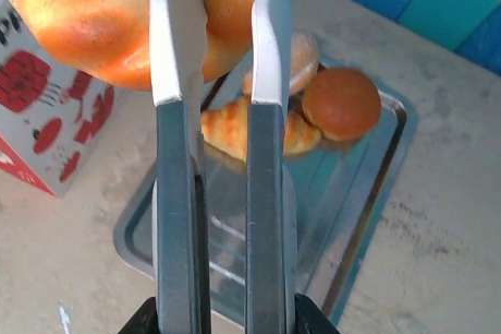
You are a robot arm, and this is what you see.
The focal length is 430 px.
If the frame stays fixed, which way must the picture move to put the tray at 343,185 in the centre, left or right?
left
The sugared bun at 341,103 is not as close as the croissant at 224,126 to which side edge of the photo, right or left?
left
Is it false or true that the sugared bun lies on the side of the croissant opposite the right?
false
